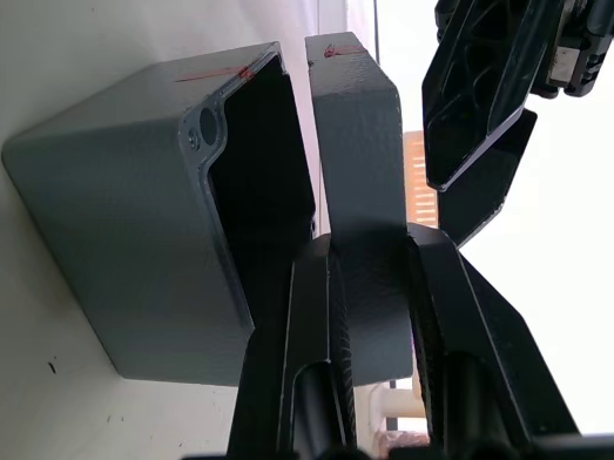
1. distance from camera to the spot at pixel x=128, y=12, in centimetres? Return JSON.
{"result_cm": 13.4}
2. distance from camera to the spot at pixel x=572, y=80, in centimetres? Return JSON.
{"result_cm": 16.1}
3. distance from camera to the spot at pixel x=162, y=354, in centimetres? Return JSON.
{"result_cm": 11.7}
